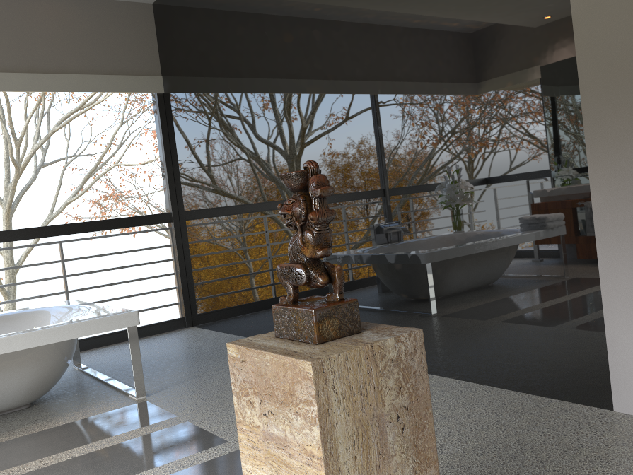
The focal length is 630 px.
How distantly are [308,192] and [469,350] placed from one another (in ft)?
6.87

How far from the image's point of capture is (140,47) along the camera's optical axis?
559 cm

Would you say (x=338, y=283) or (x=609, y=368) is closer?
(x=338, y=283)

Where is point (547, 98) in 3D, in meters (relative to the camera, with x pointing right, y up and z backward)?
(0.97, 0.58, -2.66)

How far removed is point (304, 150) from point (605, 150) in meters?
2.01

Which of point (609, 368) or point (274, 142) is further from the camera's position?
point (274, 142)

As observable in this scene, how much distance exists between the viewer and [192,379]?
12.7 feet

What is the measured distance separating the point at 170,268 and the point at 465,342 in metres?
5.18

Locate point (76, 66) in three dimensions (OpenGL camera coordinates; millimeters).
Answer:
(-2041, 1450, -5249)

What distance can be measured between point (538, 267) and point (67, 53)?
426 centimetres

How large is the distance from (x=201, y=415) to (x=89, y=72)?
3.46 meters

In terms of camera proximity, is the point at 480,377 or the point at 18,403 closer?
the point at 480,377

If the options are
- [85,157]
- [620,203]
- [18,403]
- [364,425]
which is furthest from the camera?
[85,157]

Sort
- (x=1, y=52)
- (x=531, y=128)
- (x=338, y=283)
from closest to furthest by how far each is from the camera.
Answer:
(x=338, y=283)
(x=531, y=128)
(x=1, y=52)

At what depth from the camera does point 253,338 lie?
142 centimetres

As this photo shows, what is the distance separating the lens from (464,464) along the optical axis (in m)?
2.26

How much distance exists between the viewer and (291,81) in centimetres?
410

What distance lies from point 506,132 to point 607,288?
80 cm

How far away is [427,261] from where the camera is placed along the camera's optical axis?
3330 mm

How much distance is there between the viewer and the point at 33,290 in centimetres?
655

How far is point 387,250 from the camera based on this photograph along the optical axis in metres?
3.57

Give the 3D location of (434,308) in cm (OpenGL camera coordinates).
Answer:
(62, -37, -333)

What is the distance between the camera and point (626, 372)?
2538mm
